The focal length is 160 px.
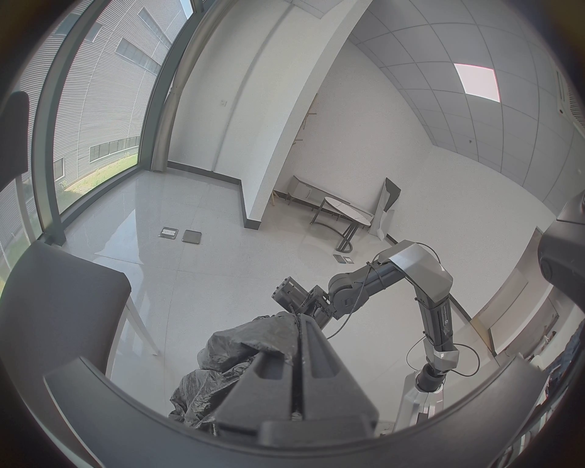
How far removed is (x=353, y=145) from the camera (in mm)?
2461

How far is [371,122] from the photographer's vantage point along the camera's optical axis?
2.30 meters

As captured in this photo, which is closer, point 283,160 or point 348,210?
point 283,160

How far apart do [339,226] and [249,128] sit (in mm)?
2117

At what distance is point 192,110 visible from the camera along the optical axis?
1.47 meters

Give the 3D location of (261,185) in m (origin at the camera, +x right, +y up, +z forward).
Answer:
(-0.255, 0.407, 1.233)

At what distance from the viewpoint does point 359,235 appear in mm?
2848

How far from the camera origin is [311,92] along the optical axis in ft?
2.96

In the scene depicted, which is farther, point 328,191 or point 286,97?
point 328,191

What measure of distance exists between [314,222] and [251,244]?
1.27m

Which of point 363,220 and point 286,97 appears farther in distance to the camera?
point 363,220

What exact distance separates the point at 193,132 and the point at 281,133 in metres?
1.51

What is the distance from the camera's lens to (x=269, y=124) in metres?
1.45

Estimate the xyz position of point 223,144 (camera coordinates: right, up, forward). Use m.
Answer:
(-0.959, 1.263, 1.888)

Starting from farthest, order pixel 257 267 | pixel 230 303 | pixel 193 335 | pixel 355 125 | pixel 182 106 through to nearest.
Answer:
pixel 355 125
pixel 182 106
pixel 257 267
pixel 230 303
pixel 193 335

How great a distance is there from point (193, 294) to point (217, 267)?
243 mm

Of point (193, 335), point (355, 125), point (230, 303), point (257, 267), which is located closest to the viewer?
point (193, 335)

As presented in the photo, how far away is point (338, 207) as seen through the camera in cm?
182.8

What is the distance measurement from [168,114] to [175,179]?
2.571 ft

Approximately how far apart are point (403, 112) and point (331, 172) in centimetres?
216.7

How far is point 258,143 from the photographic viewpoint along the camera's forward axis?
1.69 m

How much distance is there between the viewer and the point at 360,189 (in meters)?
3.04

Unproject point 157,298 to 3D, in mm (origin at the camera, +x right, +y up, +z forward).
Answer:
(-629, -293, 554)
